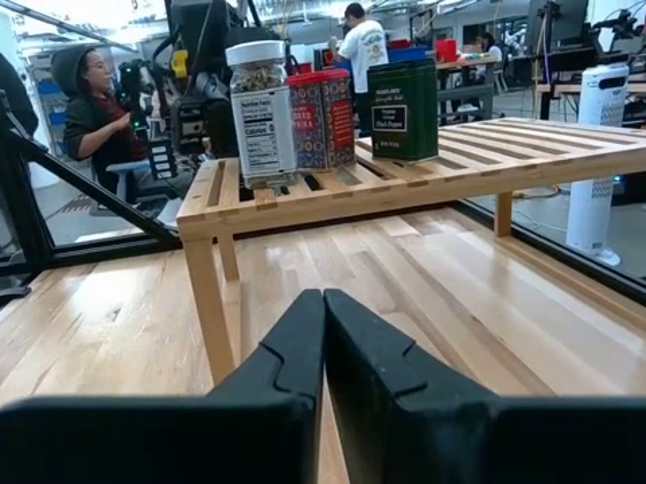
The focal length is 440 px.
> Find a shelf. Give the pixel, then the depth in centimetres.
(498, 148), 41 cm
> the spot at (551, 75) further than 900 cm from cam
No
